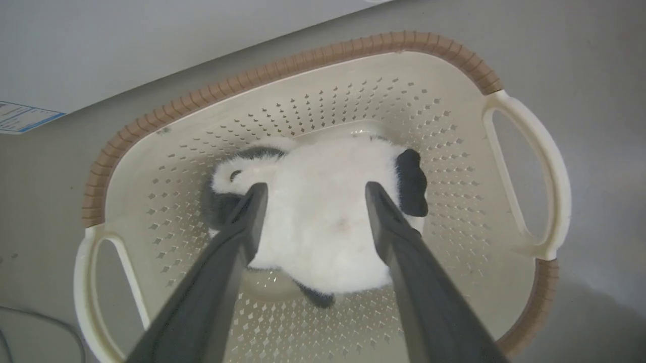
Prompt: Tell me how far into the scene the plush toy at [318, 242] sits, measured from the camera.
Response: ~18.4 centimetres

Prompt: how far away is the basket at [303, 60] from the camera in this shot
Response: ~16.4 centimetres

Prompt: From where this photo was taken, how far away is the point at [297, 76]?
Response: ~17.2 centimetres

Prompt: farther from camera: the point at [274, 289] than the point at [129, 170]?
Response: yes

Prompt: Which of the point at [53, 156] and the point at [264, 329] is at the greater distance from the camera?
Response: the point at [53, 156]

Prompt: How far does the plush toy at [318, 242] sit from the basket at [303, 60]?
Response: ~12.9 centimetres

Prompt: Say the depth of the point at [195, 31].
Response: ~23.5 centimetres

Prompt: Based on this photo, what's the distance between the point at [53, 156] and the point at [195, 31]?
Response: ~28.6 centimetres

